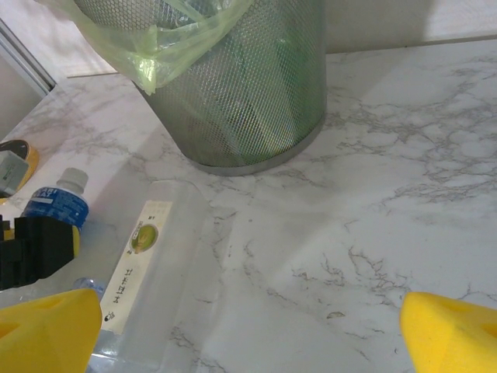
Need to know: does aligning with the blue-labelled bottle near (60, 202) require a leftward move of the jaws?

Yes.

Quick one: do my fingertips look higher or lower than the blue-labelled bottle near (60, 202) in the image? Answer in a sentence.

In the image, the fingertips appear lower than the blue-labelled bottle near (60, 202).

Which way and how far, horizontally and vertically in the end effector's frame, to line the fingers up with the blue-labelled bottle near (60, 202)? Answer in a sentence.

Shift 208 mm left and 80 mm down.

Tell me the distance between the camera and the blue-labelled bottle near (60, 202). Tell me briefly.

Around 331 mm.

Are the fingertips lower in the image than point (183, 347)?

No.

